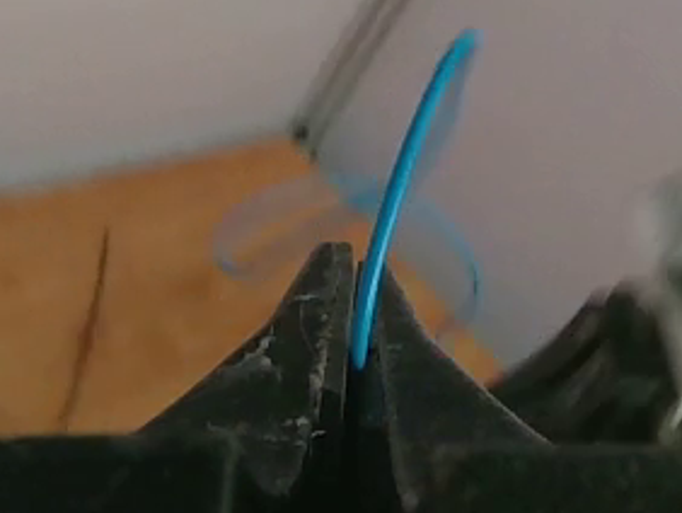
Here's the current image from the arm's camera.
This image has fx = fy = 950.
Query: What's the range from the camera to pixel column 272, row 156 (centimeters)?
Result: Around 101.6 cm.
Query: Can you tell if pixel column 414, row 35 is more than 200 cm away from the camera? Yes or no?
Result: No.
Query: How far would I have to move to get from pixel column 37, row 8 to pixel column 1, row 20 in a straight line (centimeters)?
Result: 2.8 cm or so.
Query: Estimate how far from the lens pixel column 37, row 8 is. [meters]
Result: 0.679 m.
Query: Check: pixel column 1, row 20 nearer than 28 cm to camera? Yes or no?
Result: No.
